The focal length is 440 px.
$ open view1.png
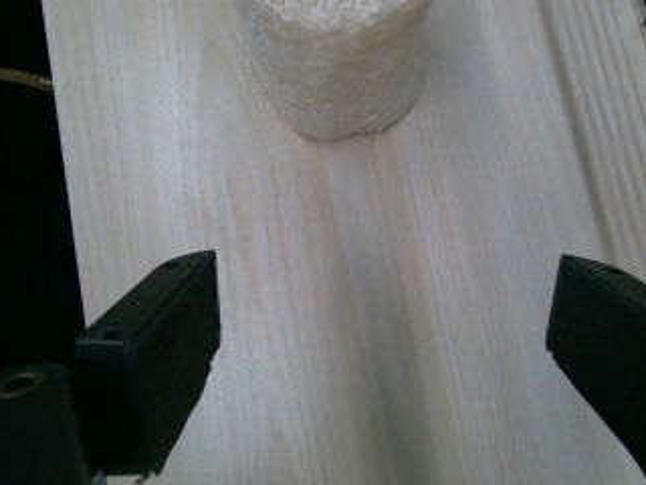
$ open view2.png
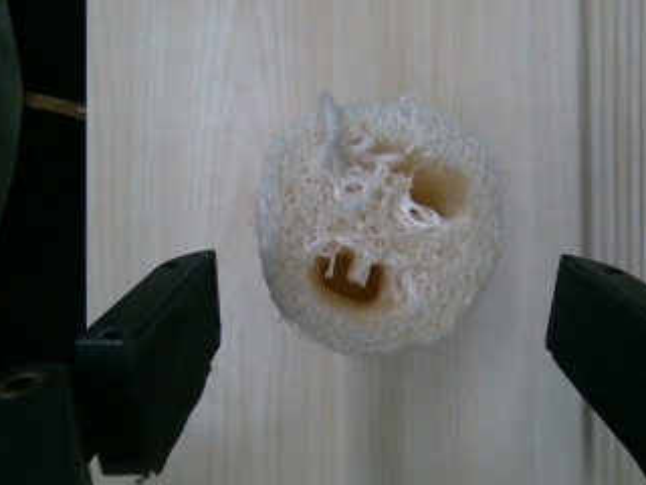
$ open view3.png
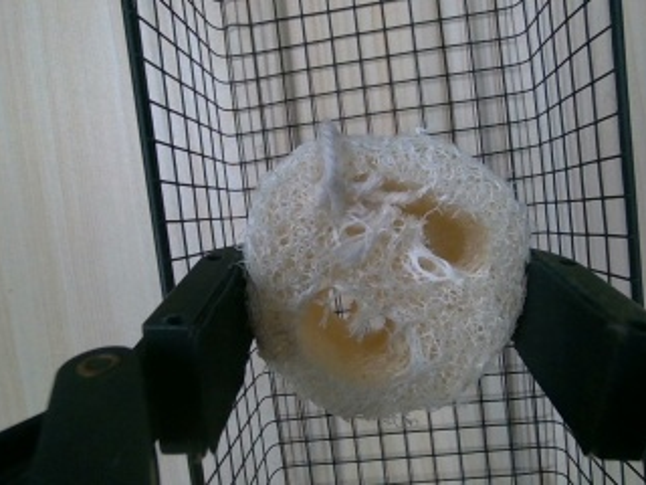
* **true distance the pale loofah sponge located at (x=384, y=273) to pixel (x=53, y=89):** 23.1 cm
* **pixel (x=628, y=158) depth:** 12.6 cm
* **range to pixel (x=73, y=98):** 22.8 cm
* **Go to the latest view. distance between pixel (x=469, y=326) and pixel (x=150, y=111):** 11.8 cm
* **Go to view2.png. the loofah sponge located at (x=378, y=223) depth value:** 10.0 cm
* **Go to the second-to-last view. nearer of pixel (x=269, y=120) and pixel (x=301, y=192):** pixel (x=301, y=192)
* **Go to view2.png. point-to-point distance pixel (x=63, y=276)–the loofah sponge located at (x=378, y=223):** 25.9 cm
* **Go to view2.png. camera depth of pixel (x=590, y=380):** 8.2 cm
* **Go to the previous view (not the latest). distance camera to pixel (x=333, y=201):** 9.9 cm
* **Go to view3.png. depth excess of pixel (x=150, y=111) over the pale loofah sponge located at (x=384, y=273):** 6.8 cm
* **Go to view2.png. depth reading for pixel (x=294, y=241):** 10.0 cm
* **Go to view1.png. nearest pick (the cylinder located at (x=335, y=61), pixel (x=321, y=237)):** the cylinder located at (x=335, y=61)
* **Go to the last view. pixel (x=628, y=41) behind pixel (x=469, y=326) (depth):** 11.6 cm
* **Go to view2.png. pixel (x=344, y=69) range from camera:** 18.2 cm
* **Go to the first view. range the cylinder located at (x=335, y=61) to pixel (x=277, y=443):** 13.5 cm
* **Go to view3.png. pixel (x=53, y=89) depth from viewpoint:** 22.9 cm
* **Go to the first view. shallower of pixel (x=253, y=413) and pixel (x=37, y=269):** pixel (x=253, y=413)
